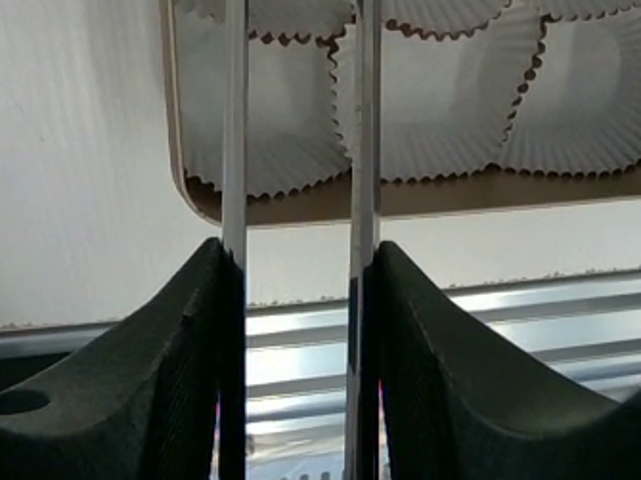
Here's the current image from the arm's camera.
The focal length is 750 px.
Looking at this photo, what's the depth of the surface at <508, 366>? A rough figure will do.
9 centimetres.
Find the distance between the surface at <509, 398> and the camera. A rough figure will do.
8 centimetres.
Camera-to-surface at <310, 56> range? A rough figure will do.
26 centimetres.
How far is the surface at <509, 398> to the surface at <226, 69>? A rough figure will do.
20 centimetres.
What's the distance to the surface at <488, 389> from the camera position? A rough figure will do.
8 centimetres.
